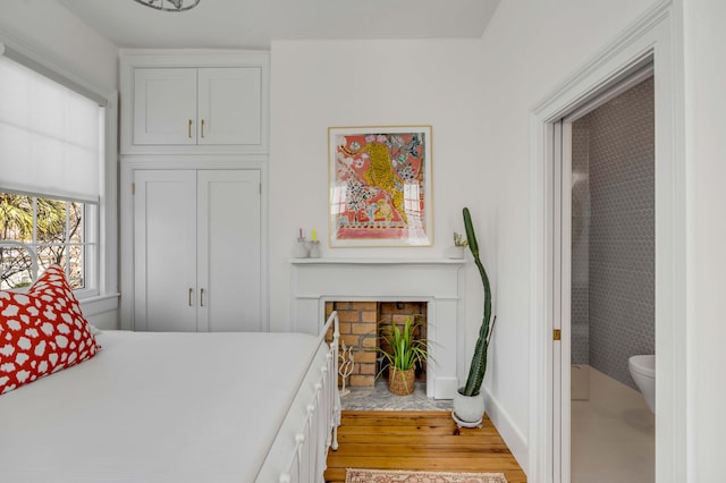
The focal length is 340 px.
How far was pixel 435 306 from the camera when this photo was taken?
257 centimetres

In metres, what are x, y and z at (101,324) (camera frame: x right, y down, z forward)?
(-1.97, 0.63, 2.55)

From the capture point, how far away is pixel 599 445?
4.78 ft

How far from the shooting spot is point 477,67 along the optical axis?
2.57 metres

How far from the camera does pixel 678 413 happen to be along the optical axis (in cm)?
91

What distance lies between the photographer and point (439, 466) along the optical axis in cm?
183

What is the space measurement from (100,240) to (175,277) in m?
0.60

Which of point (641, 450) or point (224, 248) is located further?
point (224, 248)

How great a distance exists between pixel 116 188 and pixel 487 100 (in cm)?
291

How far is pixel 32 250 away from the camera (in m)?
1.94

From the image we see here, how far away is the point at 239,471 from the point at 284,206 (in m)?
2.01

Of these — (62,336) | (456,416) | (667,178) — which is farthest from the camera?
(456,416)

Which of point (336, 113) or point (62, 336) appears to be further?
point (336, 113)

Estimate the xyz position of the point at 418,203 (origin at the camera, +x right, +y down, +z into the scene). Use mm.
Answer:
(420, -290, 2584)

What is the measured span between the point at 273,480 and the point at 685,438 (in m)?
1.08

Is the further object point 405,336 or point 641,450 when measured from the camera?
point 405,336

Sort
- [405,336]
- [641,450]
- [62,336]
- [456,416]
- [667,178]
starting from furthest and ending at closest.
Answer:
[405,336] → [456,416] → [62,336] → [641,450] → [667,178]

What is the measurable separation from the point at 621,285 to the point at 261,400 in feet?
4.54

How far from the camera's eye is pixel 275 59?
2.61 meters

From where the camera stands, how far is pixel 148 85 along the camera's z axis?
267cm

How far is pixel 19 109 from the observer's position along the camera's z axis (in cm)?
201

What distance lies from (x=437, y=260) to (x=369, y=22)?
1.75m

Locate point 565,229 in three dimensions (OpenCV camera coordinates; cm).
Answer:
(99, -6, 165)
